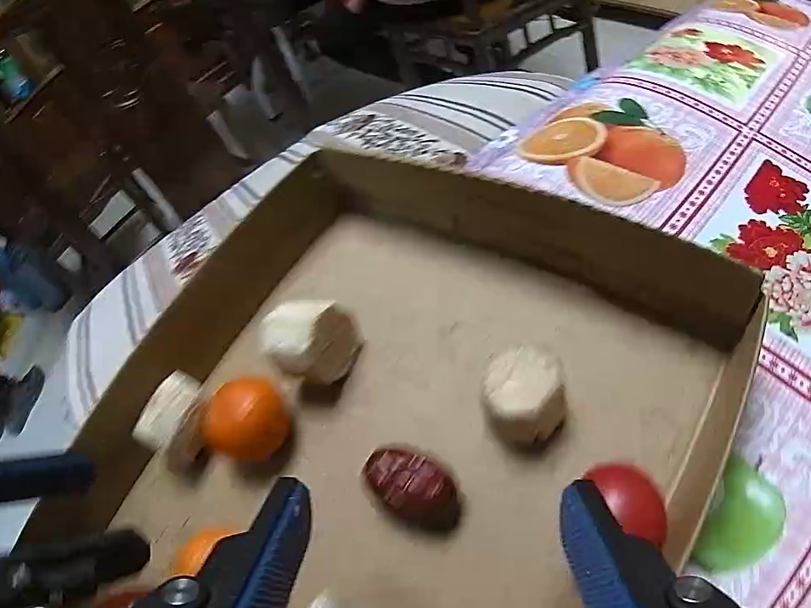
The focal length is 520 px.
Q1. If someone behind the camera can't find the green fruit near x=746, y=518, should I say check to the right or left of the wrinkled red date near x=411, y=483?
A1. Right

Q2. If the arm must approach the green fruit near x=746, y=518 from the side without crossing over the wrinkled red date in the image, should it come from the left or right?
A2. Right

